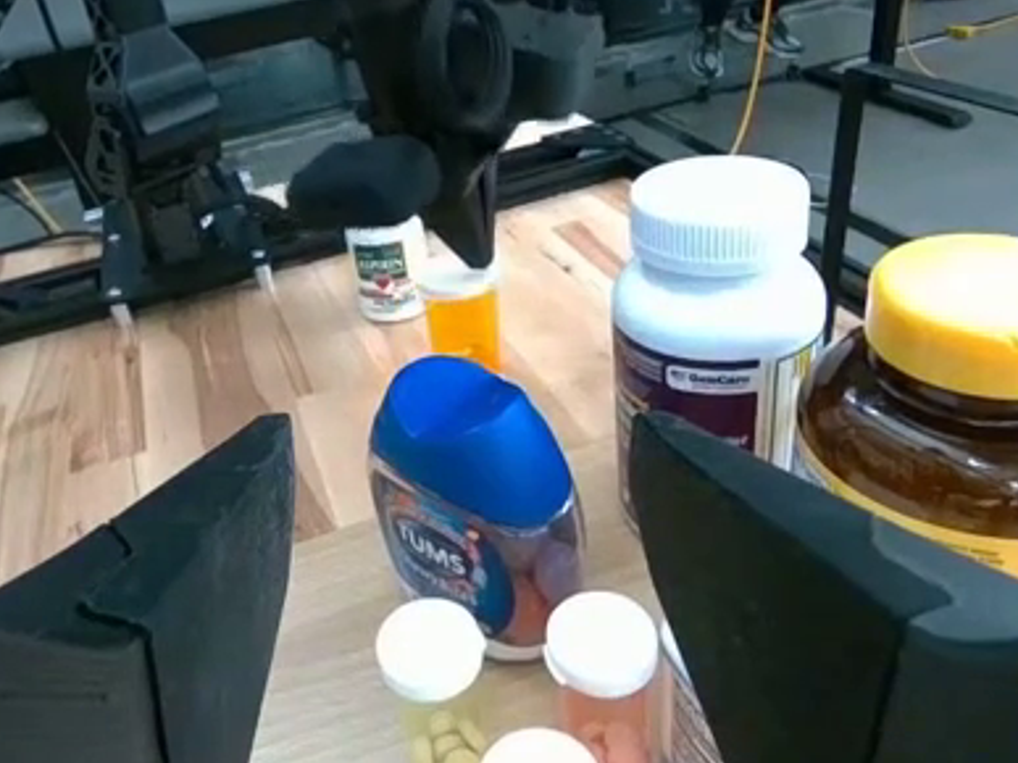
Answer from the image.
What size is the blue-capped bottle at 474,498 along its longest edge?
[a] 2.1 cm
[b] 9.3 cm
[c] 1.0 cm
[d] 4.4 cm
b
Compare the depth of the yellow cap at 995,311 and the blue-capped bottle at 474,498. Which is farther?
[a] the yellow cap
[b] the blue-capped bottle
b
